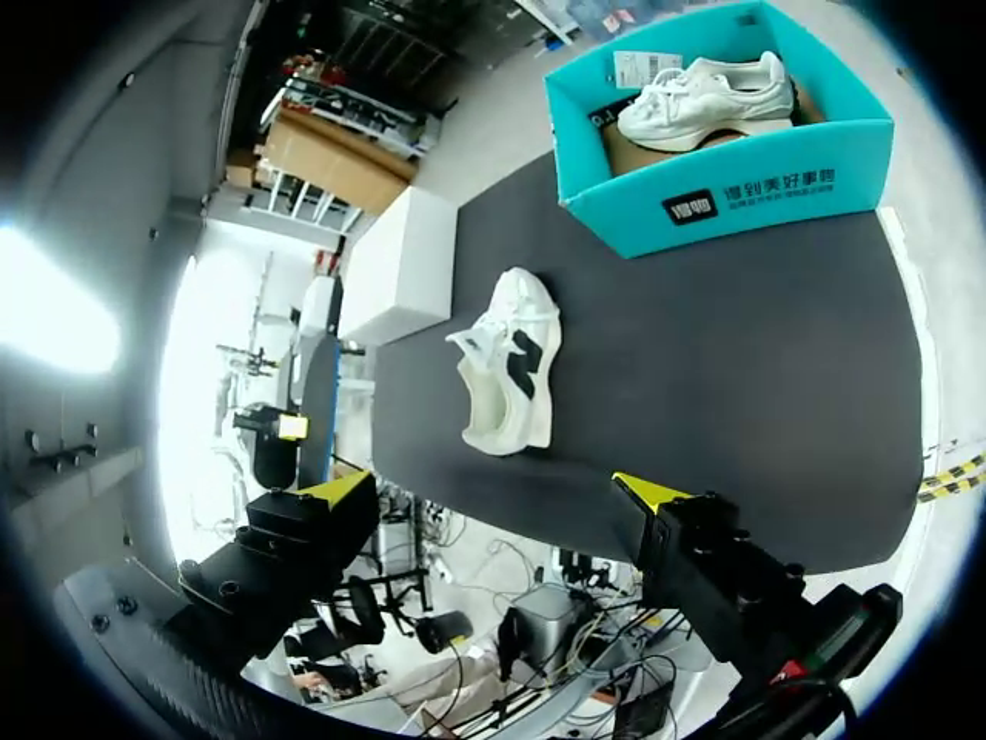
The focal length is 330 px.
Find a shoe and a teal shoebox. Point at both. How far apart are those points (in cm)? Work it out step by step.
Shoe: at (512, 346), depth ~ 45.4 cm
Teal shoebox: at (652, 193), depth ~ 26.7 cm
Gap in the image plane ~ 19.7 cm
Depth gap = 45.4 - 26.7 = 18.7 cm
Distance = sqrt(gap in the image plane**2 + depth gap**2) = sqrt(19.7**2 + 18.7**2) = 27.2 cm
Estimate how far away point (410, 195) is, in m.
0.653
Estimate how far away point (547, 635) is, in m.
0.825
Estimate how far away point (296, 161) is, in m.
2.530
